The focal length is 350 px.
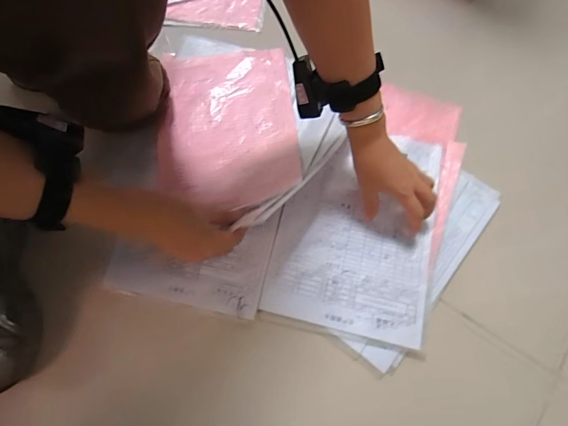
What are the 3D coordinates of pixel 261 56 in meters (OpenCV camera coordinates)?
(-0.038, -0.261, 0.591)

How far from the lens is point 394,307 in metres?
0.461

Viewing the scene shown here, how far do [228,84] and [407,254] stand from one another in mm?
382

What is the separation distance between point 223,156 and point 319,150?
14.2cm

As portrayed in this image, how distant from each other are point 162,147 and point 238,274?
8.95 inches

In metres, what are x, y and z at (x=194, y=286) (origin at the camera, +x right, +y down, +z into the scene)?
(-0.120, 0.099, 0.473)

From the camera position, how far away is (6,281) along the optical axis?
0.437 metres

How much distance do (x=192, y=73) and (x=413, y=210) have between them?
1.333 ft

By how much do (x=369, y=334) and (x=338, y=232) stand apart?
139 mm

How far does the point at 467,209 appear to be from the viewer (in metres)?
0.514

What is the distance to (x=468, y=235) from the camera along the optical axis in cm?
50.2

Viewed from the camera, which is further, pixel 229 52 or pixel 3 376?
pixel 229 52

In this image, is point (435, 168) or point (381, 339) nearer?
point (381, 339)

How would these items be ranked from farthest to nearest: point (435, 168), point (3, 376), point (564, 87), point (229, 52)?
point (564, 87)
point (229, 52)
point (435, 168)
point (3, 376)

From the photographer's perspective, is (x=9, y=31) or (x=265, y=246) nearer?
(x=9, y=31)

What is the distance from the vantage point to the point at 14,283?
0.447 metres

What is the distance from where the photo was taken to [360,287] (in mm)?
472

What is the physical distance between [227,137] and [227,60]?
150mm

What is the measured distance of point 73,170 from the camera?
32.4 cm

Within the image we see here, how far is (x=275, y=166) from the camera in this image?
49.8 centimetres

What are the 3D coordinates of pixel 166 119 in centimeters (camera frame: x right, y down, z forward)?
(-18.1, -14.4, 54.5)

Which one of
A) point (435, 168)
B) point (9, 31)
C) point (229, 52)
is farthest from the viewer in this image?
point (229, 52)

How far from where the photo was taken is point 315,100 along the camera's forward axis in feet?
1.379
